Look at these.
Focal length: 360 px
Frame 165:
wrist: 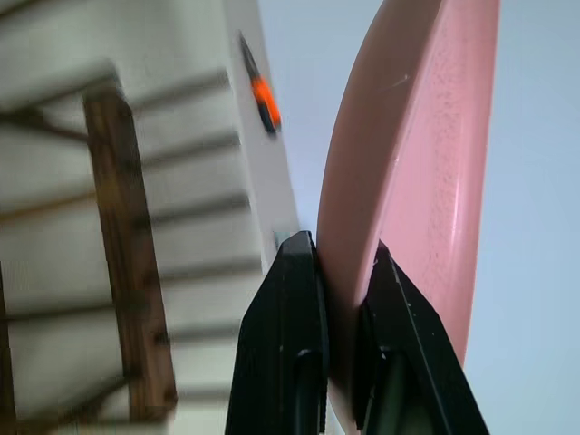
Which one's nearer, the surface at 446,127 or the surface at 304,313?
The surface at 304,313.
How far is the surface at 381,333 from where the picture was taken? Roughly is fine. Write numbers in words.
Sixty millimetres.
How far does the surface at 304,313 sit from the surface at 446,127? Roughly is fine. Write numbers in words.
One hundred fifty-seven millimetres.
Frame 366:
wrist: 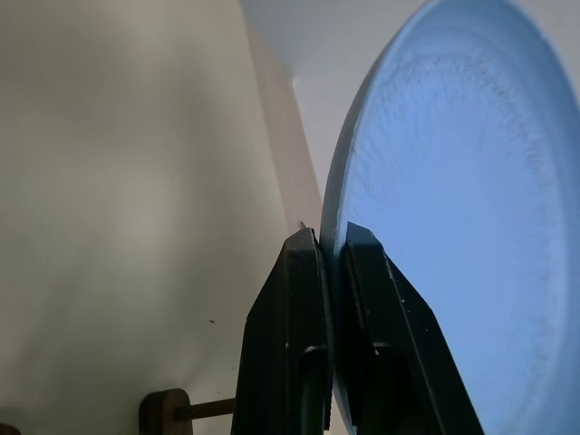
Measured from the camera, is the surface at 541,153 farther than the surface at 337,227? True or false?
True.
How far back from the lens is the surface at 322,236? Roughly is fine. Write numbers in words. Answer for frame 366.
Eighty-six millimetres.
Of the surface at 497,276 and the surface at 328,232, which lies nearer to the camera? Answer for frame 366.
The surface at 328,232.
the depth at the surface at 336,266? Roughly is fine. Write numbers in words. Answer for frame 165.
Sixty-eight millimetres.
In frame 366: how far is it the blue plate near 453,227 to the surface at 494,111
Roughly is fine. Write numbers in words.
Sixty-two millimetres.
